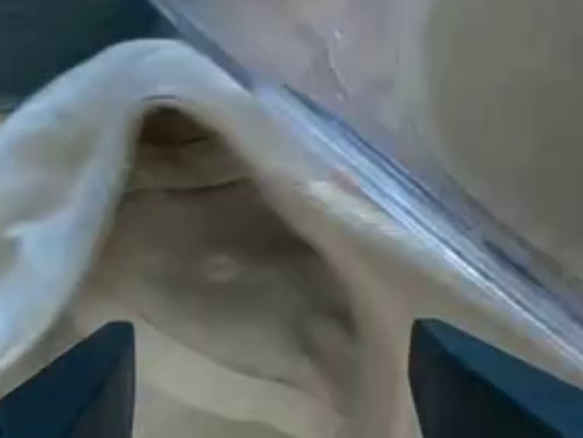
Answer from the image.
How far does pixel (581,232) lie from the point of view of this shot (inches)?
7.6 inches.
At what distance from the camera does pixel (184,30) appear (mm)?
I'd say 214 millimeters.
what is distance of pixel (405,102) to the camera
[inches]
Pixel (405,102) sits about 8.3 inches away.
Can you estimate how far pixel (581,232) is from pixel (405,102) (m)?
approx 0.062 meters
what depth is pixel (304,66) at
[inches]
Pixel (304,66) sits about 8.6 inches away.
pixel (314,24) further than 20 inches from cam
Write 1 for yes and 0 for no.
0
